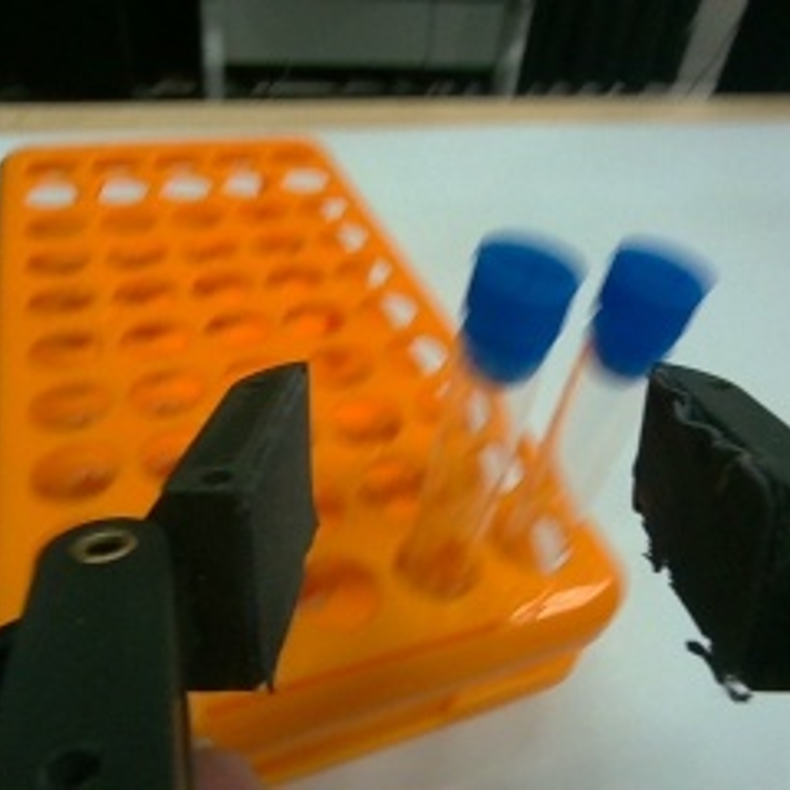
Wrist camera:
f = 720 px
Actual length of the blue cap at pixel (525,278), please. No need to be exact. Write numbers in words.
Answer: two centimetres
Distance from camera: which is greater, the orange plastic rack at pixel (199,264) or the blue cap at pixel (525,278)?
Answer: the orange plastic rack
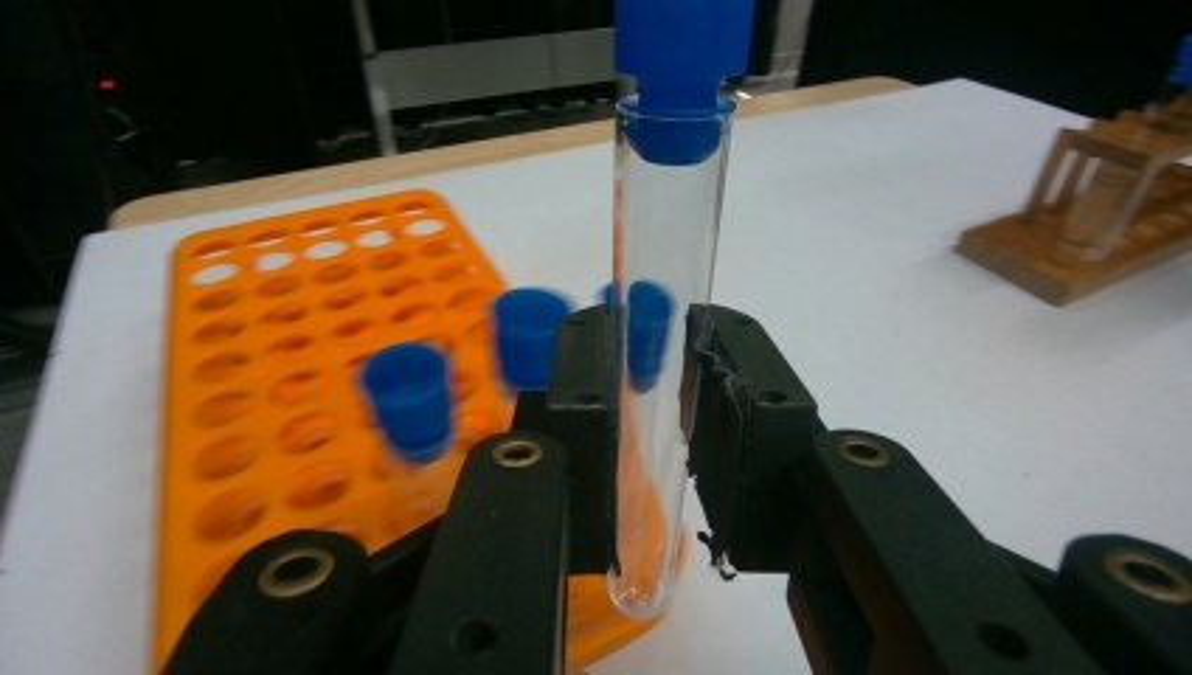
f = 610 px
Distance from camera: which is greater, the orange plastic rack at pixel (307,288) or the blue cap at pixel (403,378)?
Answer: the orange plastic rack
